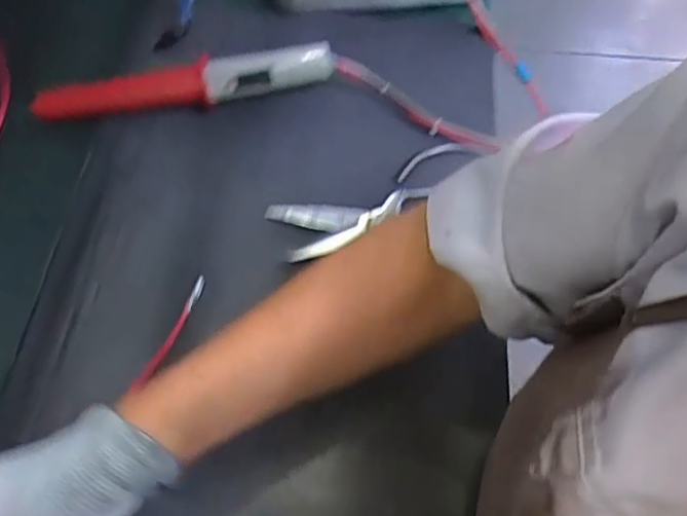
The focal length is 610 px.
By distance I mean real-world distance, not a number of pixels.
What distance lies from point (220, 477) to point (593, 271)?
0.256 m

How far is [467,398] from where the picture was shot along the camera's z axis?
412 millimetres

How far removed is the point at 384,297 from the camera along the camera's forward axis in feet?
1.088

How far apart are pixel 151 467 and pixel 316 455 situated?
0.136m

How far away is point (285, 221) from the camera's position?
49.0 cm

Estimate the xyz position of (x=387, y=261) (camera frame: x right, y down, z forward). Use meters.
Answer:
(0.024, 0.002, 0.331)

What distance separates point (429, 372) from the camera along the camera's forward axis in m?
0.412

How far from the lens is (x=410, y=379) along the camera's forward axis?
0.413 meters

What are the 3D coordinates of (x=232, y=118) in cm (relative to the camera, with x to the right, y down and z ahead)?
(-9.7, -12.2, 54.0)

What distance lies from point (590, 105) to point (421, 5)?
1.639 meters

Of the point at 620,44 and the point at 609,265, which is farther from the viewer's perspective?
the point at 620,44

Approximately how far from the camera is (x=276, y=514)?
1.259 feet

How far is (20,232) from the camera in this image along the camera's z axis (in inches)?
19.24

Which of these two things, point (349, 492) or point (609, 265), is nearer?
point (609, 265)

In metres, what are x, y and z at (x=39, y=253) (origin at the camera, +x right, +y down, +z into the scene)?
(-0.240, -0.004, 0.485)

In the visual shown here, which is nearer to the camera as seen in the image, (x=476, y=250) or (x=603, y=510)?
(x=603, y=510)

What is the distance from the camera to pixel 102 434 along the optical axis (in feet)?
0.918

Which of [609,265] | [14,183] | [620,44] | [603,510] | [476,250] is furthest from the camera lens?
[620,44]

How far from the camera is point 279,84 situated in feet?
1.800

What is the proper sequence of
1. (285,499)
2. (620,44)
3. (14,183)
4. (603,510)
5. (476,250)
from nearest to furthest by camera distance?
(603,510)
(476,250)
(285,499)
(14,183)
(620,44)

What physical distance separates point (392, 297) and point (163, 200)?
0.859ft

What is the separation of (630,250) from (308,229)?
0.924 ft

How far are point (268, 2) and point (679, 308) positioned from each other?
565mm
